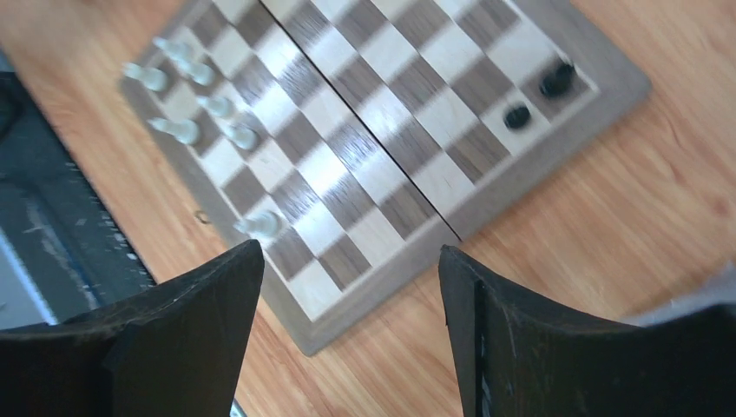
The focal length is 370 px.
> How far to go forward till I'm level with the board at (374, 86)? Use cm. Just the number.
14.7
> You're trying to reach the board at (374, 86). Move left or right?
right
